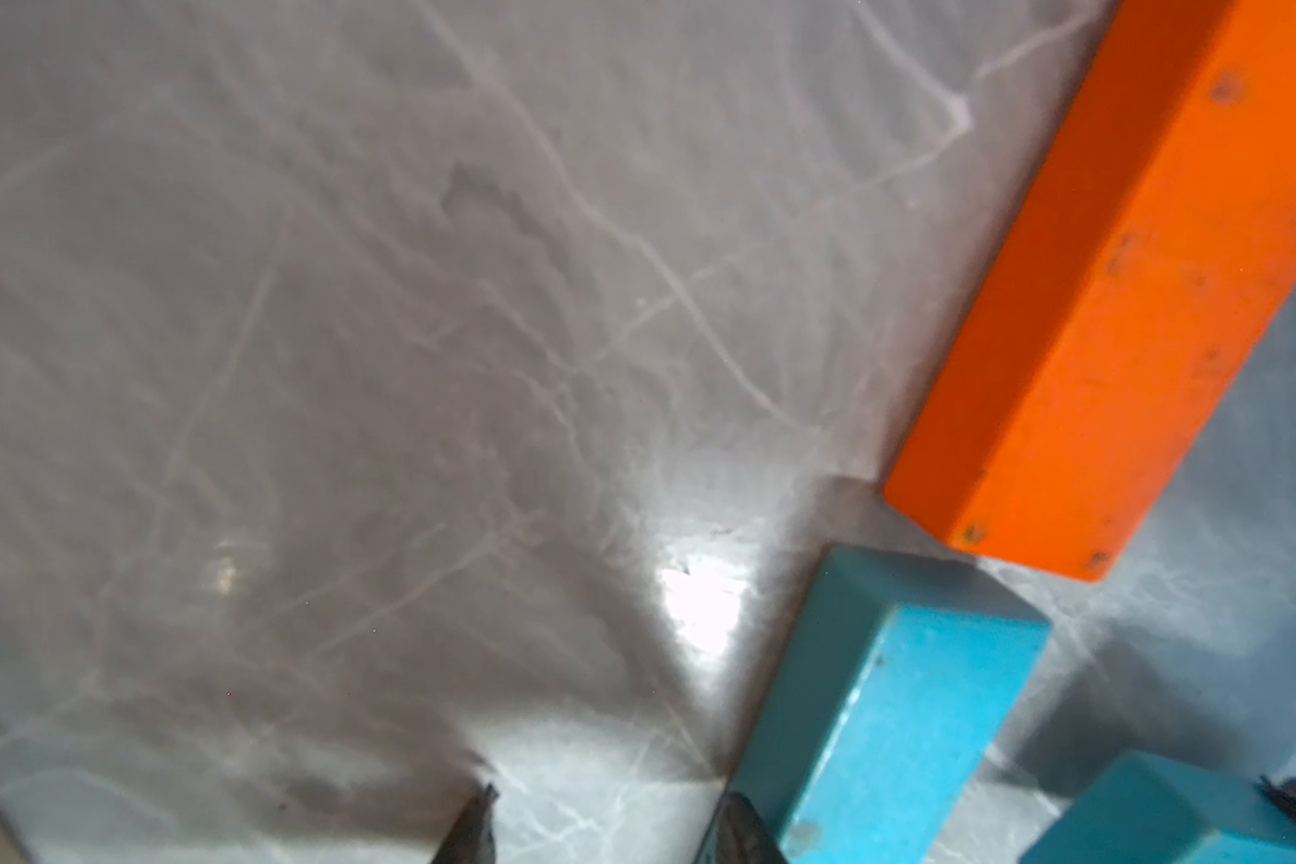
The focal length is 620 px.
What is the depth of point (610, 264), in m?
0.068
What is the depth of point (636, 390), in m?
0.074
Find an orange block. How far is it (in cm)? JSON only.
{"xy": [1274, 43], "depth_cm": 5.9}
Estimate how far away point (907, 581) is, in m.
0.084
